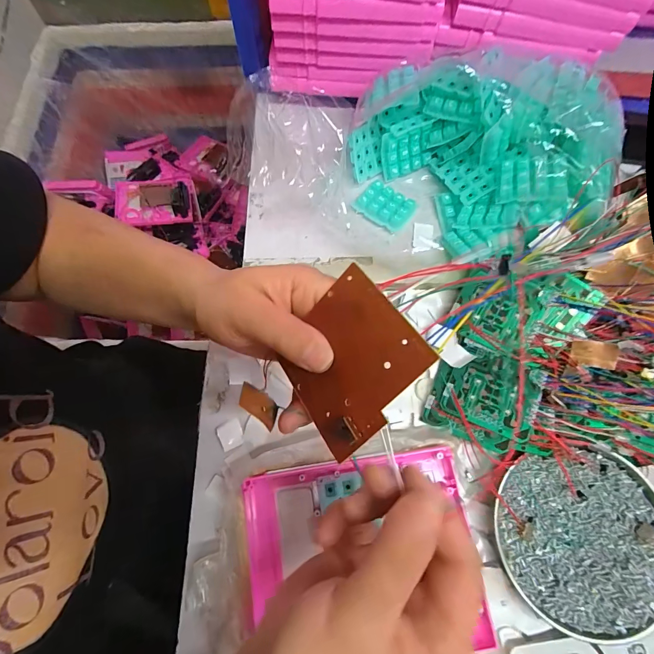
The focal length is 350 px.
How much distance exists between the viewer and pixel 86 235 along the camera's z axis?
27.5 centimetres

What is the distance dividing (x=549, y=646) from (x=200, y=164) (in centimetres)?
110.8

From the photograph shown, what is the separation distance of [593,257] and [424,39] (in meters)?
0.264

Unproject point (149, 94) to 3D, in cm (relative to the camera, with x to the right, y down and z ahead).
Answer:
(-50.7, -66.5, 100.6)

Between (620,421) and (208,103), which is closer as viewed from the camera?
(620,421)

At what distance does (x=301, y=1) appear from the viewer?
1.024ft

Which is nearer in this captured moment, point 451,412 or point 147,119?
point 451,412

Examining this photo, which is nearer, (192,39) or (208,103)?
(192,39)

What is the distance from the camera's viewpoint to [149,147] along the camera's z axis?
105.7 cm

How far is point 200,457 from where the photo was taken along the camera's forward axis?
0.315 m

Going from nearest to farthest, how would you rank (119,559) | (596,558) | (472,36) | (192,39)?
(596,558) → (119,559) → (472,36) → (192,39)

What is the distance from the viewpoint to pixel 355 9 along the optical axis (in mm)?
320

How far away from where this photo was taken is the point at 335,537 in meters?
0.168

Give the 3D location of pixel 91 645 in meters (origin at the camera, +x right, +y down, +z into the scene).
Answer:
(-0.176, 0.238, 0.263)

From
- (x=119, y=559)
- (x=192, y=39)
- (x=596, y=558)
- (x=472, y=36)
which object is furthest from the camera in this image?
(x=192, y=39)

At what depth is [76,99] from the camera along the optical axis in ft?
3.348

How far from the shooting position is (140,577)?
0.306 metres

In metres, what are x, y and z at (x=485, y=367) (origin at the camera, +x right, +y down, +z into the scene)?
(0.141, 0.036, 0.313)

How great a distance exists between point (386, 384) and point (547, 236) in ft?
0.799

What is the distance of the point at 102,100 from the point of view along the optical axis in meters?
1.020

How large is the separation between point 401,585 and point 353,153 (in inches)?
14.32

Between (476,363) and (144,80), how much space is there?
1.159m

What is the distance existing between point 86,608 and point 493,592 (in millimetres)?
319
